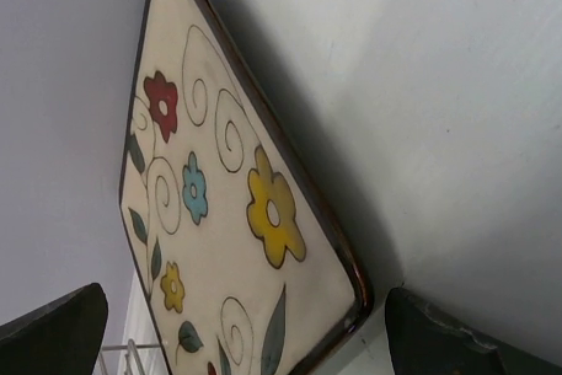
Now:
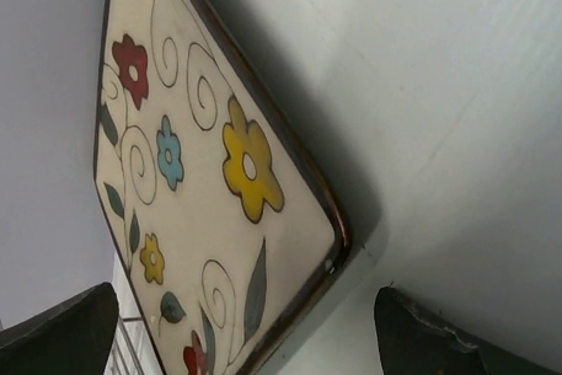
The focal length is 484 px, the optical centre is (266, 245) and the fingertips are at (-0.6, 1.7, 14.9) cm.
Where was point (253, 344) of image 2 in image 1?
out of view
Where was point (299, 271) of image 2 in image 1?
[319, 323]
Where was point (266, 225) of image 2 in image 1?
[287, 272]
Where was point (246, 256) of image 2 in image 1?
[266, 299]
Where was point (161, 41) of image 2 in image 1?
[192, 81]
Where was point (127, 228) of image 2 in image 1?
[149, 253]
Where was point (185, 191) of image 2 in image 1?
[208, 226]
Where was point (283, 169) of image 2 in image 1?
[306, 222]
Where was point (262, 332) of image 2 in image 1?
out of view
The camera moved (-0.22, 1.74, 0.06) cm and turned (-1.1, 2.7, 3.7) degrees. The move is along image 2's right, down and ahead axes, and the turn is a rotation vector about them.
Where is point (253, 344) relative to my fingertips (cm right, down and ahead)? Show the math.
In image 1: out of view, so can't triangulate
Estimated depth ≈ 20.1 cm
Right of the camera = (x - centre x) × depth / focal length = (253 - 266) × 20.1 / 484 = -0.5 cm
Down from the camera = (y - centre y) × depth / focal length = (344 - 245) × 20.1 / 484 = 4.1 cm
From the fingertips = (right, down, depth) - fingertips = (-0.5, 4.1, 20.1) - (-0.6, 1.7, 14.9) = (0.1, 2.4, 5.2) cm
Between the fingers? no
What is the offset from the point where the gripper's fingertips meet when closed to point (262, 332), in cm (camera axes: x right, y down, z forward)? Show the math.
In image 1: out of view, so can't triangulate
Estimated depth ≈ 19.4 cm
Right of the camera = (x - centre x) × depth / focal length = (262 - 266) × 19.4 / 484 = -0.2 cm
Down from the camera = (y - centre y) × depth / focal length = (332 - 245) × 19.4 / 484 = 3.5 cm
From the fingertips = (right, down, depth) - fingertips = (-0.2, 3.5, 19.4) - (-0.6, 1.7, 14.9) = (0.4, 1.8, 4.5) cm
Between the fingers? no
